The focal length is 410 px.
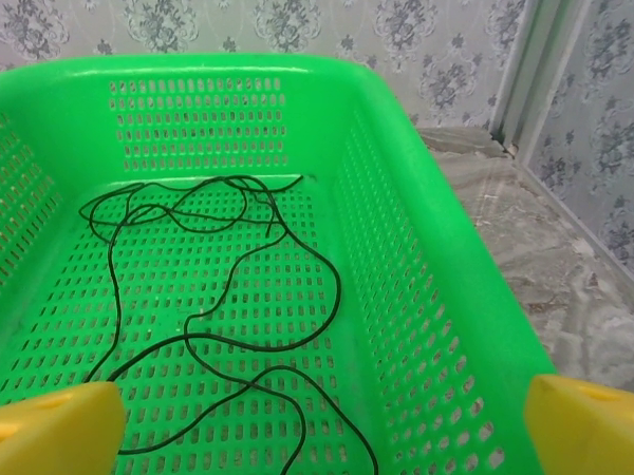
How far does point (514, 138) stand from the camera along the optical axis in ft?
1.551

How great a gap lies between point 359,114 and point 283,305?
135 millimetres

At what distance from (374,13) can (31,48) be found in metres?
0.323

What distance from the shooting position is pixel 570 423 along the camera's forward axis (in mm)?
78

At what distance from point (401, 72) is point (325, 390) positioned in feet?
1.165

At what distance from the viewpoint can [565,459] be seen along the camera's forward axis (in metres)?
0.079

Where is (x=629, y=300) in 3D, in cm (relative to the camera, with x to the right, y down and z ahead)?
(20.0, 4.0, 26.0)

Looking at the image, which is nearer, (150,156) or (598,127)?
(150,156)

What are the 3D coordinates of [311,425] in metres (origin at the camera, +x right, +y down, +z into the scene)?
(-0.003, 0.088, 0.190)

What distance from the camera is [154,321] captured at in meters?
0.233

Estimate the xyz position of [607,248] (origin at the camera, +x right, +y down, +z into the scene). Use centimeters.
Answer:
(26.4, 1.0, 37.0)

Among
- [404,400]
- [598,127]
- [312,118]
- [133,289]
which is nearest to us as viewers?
[404,400]

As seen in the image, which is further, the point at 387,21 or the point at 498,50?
the point at 498,50

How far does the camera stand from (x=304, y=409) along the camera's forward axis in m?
0.196

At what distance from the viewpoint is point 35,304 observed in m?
0.233

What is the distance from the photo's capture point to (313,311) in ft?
0.796

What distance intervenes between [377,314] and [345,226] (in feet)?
0.287

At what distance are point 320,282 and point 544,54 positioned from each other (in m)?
0.351

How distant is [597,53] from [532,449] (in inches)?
15.82

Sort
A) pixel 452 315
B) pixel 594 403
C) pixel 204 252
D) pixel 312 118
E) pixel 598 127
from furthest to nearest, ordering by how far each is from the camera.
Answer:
pixel 598 127
pixel 312 118
pixel 204 252
pixel 452 315
pixel 594 403

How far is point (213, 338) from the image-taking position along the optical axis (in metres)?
0.223

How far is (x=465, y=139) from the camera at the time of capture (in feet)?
1.411

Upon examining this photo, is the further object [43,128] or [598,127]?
[598,127]
